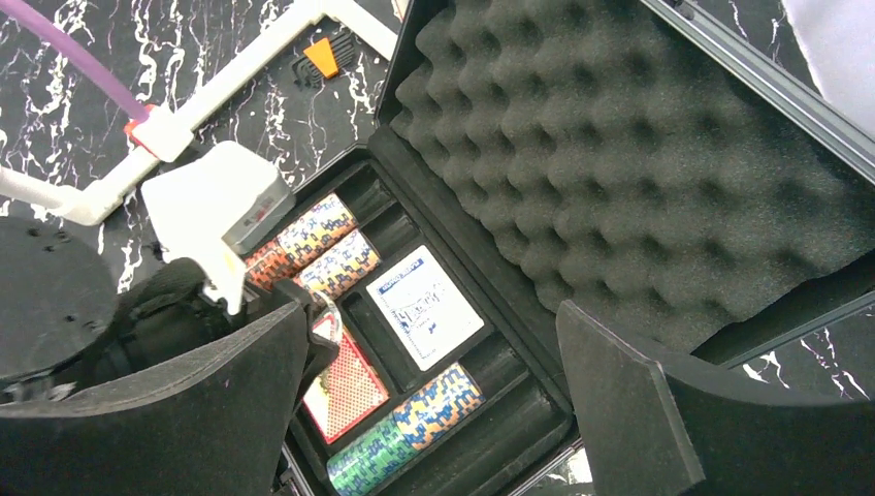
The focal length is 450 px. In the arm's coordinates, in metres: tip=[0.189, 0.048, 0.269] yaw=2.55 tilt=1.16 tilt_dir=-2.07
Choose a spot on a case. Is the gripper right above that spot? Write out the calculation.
Case: at (518, 434)
Going straight down, the gripper lands at: (491, 353)
Gap right in the image ≈ 0.020 m
Gap up in the image ≈ -0.065 m
Image right, in the arm's axes = (cos(yaw), sin(yaw)) = (cos(2.55), sin(2.55)) = (-0.830, 0.558)
Image up, in the arm's axes = (-sin(yaw), cos(yaw)) = (-0.558, -0.830)
Move = gap right · image right + gap up · image up = 0.020 · (-0.830, 0.558) + (-0.065) · (-0.558, -0.830) = (0.020, 0.065) m
Goal = tip + move = (0.189, 0.048) + (0.020, 0.065) = (0.209, 0.113) m
Distance to move = √(0.020² + 0.065²) = 0.068 m
Lined up (within 0.02 m)? 0.068 ≥ 0.02, so no
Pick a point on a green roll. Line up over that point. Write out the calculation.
Green roll: at (368, 460)
Going straight down, the gripper lands at: (491, 353)
Gap right in the image ≈ -0.095 m
Gap up in the image ≈ -0.082 m
Image right, in the arm's axes = (cos(yaw), sin(yaw)) = (cos(2.55), sin(2.55)) = (-0.830, 0.558)
Image up, in the arm's axes = (-sin(yaw), cos(yaw)) = (-0.558, -0.830)
Move = gap right · image right + gap up · image up = -0.095 · (-0.830, 0.558) + (-0.082) · (-0.558, -0.830) = (0.125, 0.015) m
Goal = tip + move = (0.189, 0.048) + (0.125, 0.015) = (0.314, 0.063) m
Distance to move = √(0.125² + 0.015²) = 0.126 m
Already lined up (within 0.02 m)? 0.126 ≥ 0.02, so no
